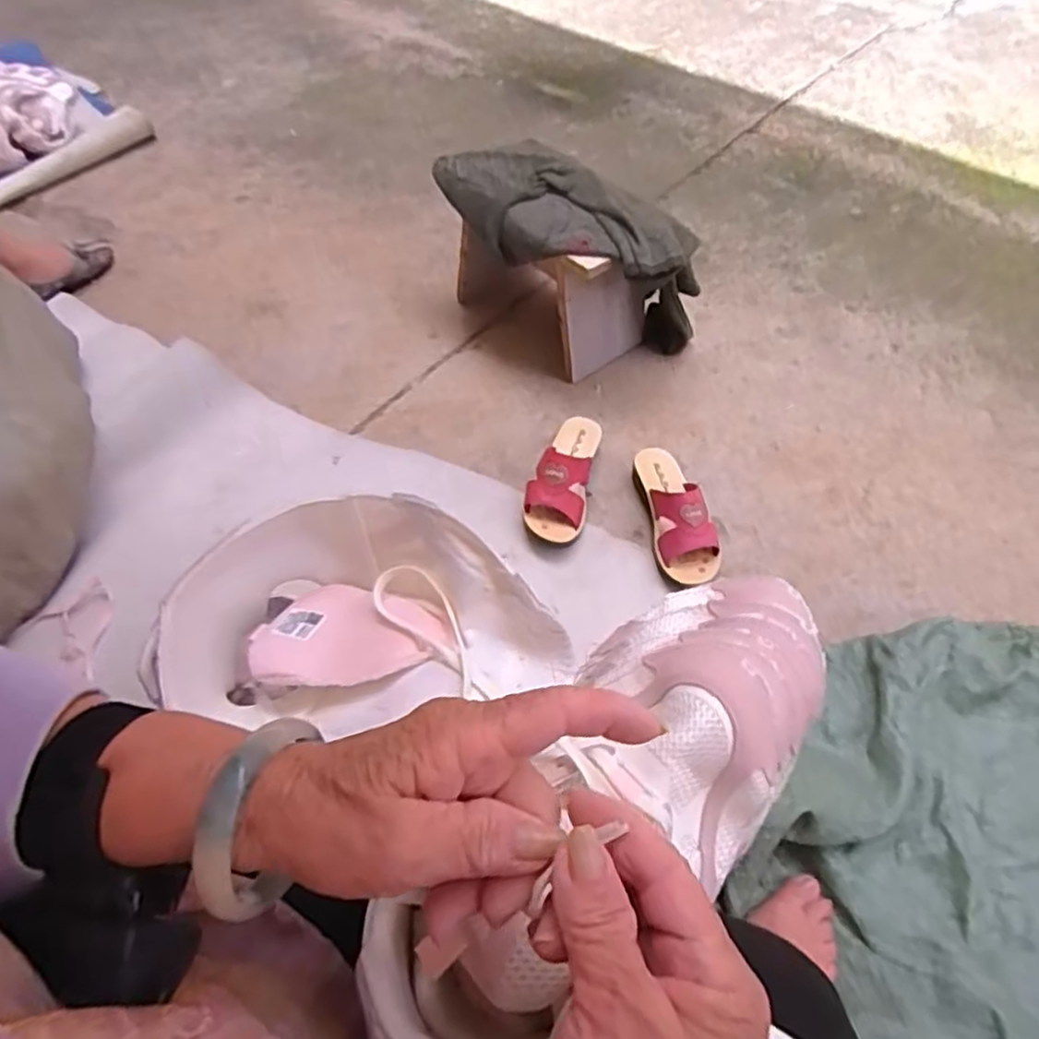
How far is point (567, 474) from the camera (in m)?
0.99
